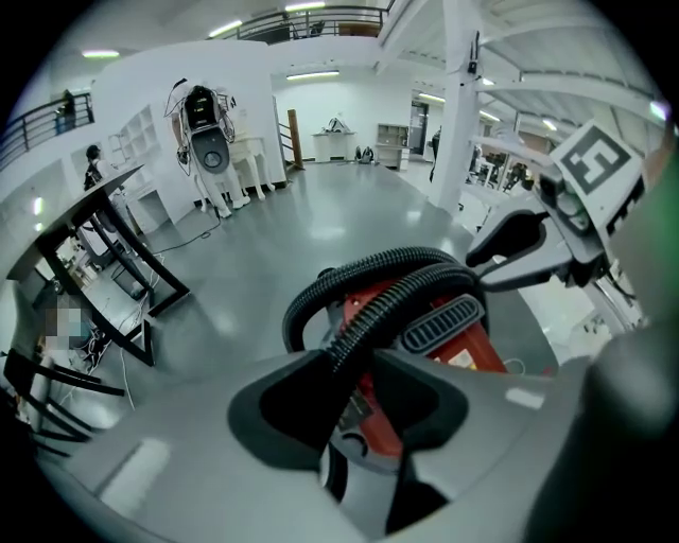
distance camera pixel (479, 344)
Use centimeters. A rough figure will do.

15

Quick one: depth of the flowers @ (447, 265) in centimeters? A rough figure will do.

No flowers in this image

